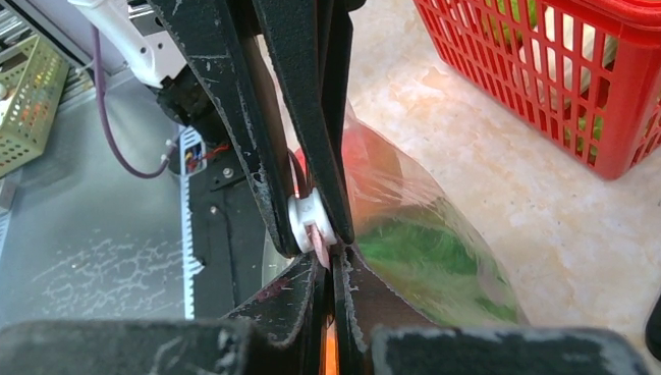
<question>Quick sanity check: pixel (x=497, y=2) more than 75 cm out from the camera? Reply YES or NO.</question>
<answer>NO</answer>
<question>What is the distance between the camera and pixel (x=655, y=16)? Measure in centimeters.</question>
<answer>approximately 20.2 cm</answer>
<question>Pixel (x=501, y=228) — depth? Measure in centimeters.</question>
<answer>approximately 42.6 cm</answer>
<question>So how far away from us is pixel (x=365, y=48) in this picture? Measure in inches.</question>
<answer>approximately 24.8 in</answer>
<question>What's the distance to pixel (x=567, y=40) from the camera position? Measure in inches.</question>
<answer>approximately 11.8 in</answer>
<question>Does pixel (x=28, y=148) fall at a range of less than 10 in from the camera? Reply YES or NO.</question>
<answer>NO</answer>
